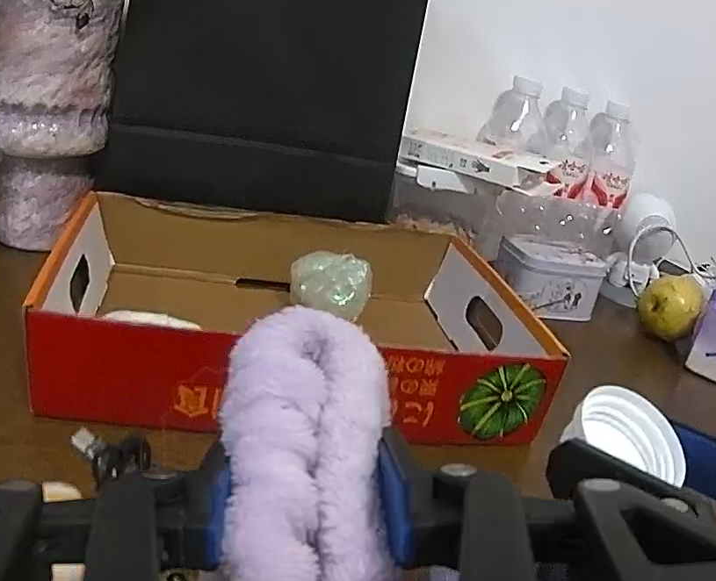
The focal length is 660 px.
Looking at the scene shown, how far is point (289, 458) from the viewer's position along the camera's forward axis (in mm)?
122

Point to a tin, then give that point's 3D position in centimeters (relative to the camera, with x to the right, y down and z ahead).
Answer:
[549,278], at (19.0, -1.1, 63.1)

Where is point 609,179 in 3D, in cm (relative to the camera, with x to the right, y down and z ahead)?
(28.6, -12.4, 69.7)

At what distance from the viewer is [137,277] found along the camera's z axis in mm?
538

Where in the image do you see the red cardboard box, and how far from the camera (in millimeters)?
(126, 377), 342 millimeters

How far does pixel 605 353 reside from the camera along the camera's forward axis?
60.0 centimetres

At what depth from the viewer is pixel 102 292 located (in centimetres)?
49.1

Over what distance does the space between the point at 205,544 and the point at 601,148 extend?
707mm

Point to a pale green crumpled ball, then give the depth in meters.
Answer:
[331,284], 0.504 meters

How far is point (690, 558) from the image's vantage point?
78 mm

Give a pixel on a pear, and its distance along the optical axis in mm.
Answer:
(672, 304), 627 mm

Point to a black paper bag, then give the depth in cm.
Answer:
(268,76), 53.1 cm

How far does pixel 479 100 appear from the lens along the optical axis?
686mm

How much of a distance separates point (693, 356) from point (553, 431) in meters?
0.24

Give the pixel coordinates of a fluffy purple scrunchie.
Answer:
[307, 454]

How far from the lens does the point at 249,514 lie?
10.9 cm

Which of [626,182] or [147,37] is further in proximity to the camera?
[626,182]

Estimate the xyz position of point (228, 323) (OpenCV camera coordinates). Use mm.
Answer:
(-101, 26, 507)

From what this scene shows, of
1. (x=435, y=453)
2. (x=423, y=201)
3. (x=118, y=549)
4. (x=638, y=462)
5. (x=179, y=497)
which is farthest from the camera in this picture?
(x=423, y=201)

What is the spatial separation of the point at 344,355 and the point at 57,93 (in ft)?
1.47

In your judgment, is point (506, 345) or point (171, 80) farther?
point (171, 80)

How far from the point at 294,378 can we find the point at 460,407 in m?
0.27

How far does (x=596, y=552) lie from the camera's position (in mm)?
82
